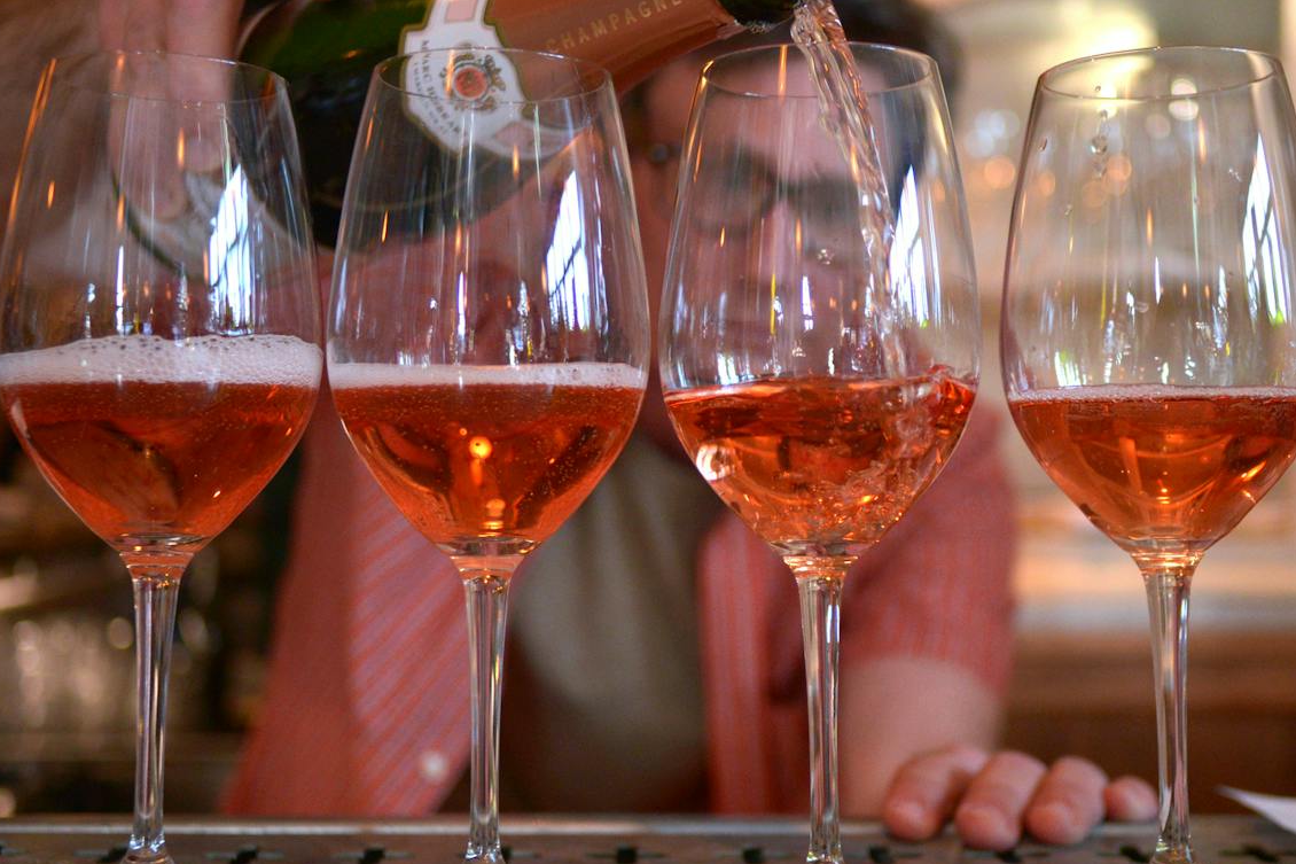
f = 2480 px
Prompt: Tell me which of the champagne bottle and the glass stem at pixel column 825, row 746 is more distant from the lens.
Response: champagne bottle

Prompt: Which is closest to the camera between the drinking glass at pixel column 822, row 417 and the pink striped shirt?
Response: drinking glass

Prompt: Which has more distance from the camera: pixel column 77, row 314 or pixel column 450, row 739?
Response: pixel column 450, row 739

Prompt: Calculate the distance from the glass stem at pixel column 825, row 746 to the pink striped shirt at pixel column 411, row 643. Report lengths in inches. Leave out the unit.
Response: 21.1

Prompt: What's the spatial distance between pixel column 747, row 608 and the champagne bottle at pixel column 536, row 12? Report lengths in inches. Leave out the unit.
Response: 16.2

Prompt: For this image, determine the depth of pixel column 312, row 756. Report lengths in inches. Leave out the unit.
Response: 44.4

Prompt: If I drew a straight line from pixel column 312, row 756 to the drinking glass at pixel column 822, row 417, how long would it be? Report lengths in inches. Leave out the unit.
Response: 22.9

